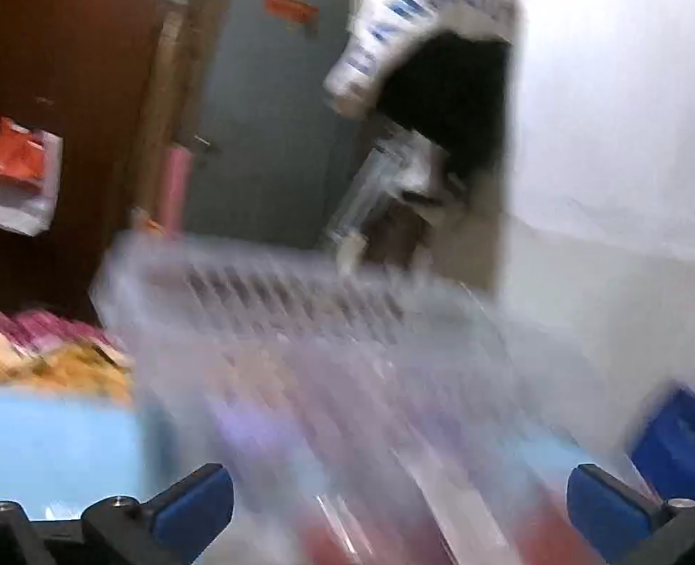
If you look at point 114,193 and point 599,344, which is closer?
point 599,344

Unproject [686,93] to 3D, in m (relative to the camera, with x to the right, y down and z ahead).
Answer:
(0.634, -0.387, 0.830)

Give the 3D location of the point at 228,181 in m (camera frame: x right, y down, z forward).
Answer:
(-0.609, -0.519, 2.652)

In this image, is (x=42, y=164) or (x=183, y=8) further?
(x=183, y=8)

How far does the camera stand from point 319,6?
8.430 feet

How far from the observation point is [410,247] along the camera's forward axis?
172.3cm

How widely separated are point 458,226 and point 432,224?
0.258ft

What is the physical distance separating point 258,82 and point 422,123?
1550mm

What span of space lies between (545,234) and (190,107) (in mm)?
2020

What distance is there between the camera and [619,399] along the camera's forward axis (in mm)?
900

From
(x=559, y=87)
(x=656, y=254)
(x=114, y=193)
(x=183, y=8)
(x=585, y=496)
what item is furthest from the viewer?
(x=183, y=8)

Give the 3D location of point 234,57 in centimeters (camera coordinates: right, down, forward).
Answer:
(-58.4, -114.6, 250.6)

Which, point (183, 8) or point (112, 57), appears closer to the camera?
point (112, 57)

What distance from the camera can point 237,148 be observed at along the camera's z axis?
8.632ft

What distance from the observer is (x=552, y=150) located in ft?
3.94

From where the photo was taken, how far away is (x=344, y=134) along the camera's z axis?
9.143 feet

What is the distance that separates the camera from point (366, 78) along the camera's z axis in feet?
3.94

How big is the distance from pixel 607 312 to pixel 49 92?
2280 mm

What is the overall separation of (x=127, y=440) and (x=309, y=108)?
2575mm

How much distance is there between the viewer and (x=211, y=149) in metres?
2.58

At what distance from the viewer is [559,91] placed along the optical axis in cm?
119.5

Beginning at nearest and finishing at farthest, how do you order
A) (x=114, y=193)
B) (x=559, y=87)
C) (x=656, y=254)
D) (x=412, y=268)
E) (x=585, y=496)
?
1. (x=585, y=496)
2. (x=656, y=254)
3. (x=559, y=87)
4. (x=412, y=268)
5. (x=114, y=193)

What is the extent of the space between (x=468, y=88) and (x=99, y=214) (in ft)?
5.38
